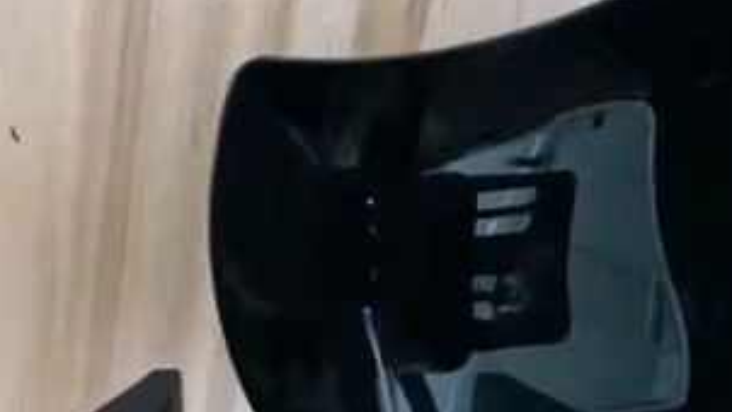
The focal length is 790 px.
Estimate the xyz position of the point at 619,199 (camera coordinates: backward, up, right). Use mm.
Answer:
(-107, 0, 32)

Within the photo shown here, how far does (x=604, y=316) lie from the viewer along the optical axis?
0.353 feet

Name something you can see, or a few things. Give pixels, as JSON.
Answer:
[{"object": "wavy-edged glossy black dish", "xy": [653, 248]}]

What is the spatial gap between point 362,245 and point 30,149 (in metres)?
0.056

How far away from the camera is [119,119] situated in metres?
0.119

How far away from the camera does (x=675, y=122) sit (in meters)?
0.106

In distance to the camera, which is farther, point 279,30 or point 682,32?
point 279,30

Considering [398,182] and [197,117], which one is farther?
[197,117]

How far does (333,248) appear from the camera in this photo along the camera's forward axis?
0.323ft

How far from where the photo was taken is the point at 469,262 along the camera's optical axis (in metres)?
0.103

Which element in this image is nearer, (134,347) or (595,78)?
(595,78)

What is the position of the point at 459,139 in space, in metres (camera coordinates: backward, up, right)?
(-0.101, 0.008, 0.011)

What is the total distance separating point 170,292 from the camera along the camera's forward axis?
0.124 m

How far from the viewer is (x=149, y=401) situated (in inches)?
3.52

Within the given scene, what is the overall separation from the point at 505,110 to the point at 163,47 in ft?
0.172

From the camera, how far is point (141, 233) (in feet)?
0.401
